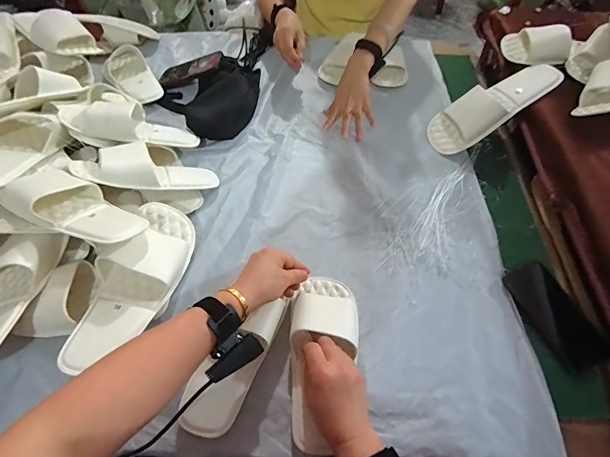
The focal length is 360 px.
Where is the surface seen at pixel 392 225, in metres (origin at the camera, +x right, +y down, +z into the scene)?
(0.152, -0.005, 0.627)

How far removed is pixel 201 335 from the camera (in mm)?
391

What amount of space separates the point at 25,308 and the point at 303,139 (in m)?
0.547

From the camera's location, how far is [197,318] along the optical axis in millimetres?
396

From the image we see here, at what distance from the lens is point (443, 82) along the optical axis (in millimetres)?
871

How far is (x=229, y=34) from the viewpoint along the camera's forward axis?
96.5 centimetres

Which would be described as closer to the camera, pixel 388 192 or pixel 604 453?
pixel 604 453

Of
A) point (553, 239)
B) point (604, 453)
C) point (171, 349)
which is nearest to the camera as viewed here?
point (171, 349)

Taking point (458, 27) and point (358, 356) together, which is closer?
point (358, 356)

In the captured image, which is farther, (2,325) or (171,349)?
(2,325)

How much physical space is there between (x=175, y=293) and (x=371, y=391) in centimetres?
32.4

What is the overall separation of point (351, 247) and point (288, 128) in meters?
0.311

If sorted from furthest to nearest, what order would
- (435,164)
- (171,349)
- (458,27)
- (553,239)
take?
1. (458,27)
2. (435,164)
3. (553,239)
4. (171,349)

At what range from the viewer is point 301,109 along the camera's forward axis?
2.637 feet

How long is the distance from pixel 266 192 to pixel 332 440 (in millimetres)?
419

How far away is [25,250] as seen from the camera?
1.646 ft

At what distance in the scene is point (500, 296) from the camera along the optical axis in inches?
22.29

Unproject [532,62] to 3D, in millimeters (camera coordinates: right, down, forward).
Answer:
(467, -342, 743)

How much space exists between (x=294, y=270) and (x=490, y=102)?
0.513m

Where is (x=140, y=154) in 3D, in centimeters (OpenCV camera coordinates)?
(-27.7, -12.4, 60.7)

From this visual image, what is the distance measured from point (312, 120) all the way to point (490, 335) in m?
0.533

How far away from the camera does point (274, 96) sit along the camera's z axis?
82.4 cm

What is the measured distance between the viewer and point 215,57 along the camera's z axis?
80.9cm
